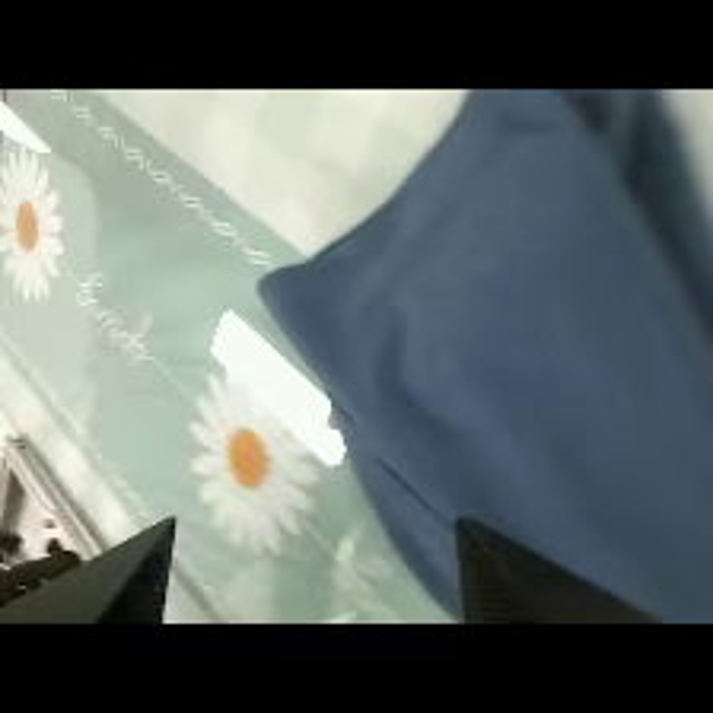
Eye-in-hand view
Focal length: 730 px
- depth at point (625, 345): 278 mm
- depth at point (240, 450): 466 mm
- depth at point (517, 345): 309 mm
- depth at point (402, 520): 371 mm
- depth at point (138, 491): 568 mm
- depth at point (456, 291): 326 mm
